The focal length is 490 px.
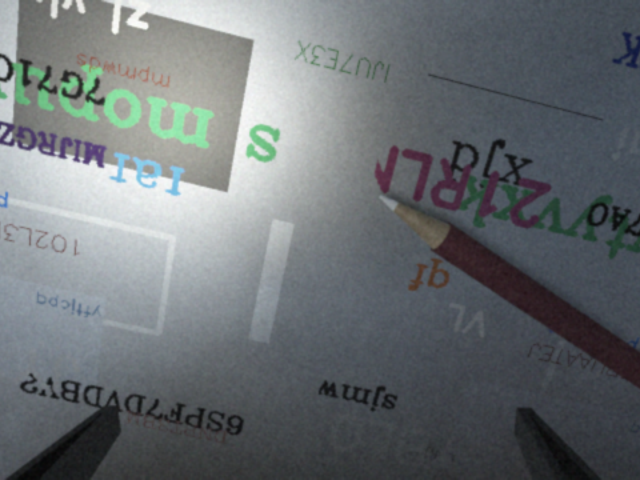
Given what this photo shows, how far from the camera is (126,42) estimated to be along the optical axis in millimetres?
135

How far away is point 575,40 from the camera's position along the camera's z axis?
4.94 inches

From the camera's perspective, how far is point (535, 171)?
0.135m

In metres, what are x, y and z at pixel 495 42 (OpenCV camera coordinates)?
(0.047, -0.053, 0.127)

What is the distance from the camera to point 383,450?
165 mm

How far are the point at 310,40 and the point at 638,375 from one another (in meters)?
0.136

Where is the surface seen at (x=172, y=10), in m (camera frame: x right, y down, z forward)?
(-0.038, -0.060, 0.132)

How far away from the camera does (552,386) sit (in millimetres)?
153

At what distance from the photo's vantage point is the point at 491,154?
0.444 ft

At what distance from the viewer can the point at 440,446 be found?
0.163 m

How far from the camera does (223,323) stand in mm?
156

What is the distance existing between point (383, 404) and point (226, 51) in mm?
117

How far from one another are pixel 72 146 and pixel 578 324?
0.504 feet

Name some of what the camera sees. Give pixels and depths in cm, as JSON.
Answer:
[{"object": "pen", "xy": [576, 328], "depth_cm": 13.7}]

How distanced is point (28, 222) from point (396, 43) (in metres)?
0.118
